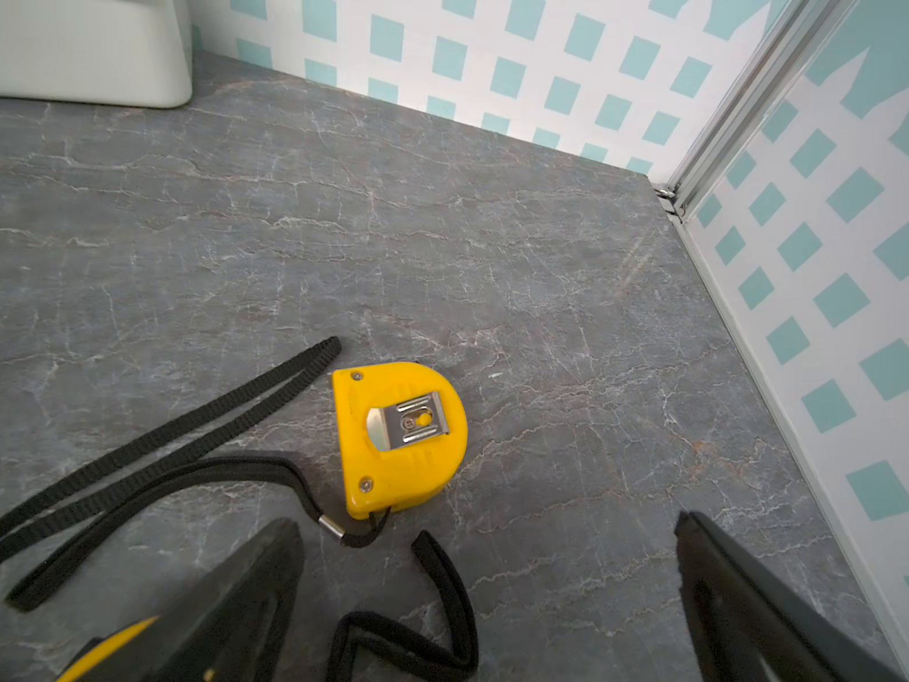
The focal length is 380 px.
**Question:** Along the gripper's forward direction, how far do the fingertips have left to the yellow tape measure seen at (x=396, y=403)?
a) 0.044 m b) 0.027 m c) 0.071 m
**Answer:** c) 0.071 m

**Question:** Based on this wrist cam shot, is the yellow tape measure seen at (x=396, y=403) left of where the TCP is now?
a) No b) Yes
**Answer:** b) Yes

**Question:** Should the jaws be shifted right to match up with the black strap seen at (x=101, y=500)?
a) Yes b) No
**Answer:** b) No

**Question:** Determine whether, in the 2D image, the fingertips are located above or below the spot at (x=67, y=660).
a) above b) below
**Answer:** a) above

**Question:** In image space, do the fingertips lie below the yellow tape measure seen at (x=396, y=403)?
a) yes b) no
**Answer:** a) yes

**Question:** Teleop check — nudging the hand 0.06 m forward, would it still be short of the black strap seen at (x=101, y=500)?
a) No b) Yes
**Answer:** a) No

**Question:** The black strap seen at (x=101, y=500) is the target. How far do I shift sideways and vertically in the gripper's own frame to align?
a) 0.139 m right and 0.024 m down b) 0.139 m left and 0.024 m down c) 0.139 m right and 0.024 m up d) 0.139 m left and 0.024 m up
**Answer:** b) 0.139 m left and 0.024 m down

